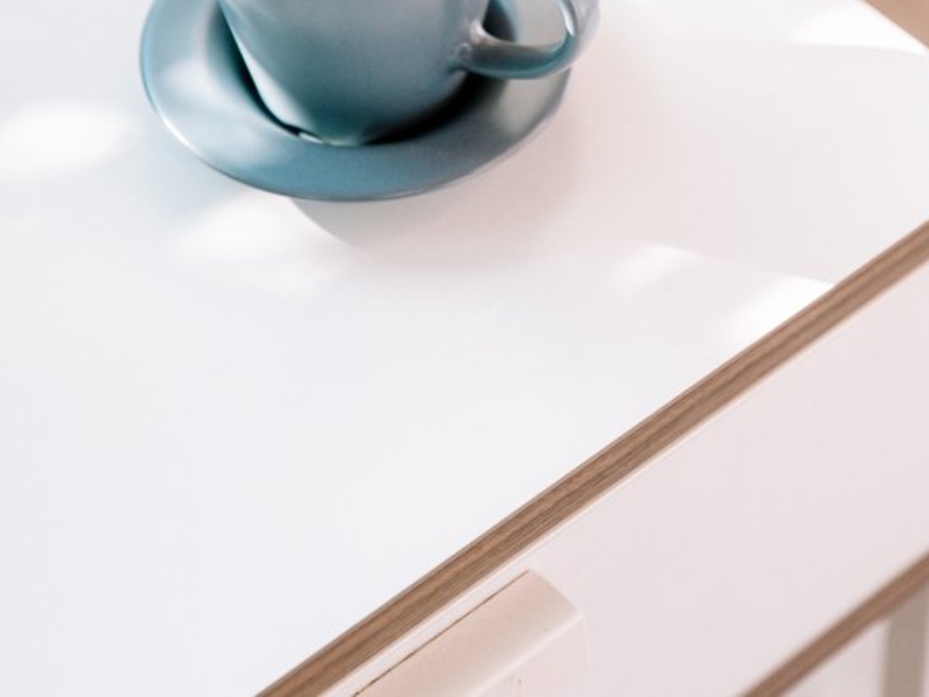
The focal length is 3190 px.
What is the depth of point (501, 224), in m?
0.870
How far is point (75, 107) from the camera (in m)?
0.895
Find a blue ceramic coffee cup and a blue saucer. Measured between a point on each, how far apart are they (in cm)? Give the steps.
Blue ceramic coffee cup: at (392, 2), depth ≈ 83.5 cm
Blue saucer: at (306, 161), depth ≈ 87.3 cm
Gap in the image plane ≈ 5.1 cm
Depth gap = 87.3 - 83.5 = 3.8 cm
Straight-line distance = √(gap in the image plane² + depth gap²) = √(5.1² + 3.8²) = 6.4 cm
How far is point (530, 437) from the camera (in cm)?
82.5
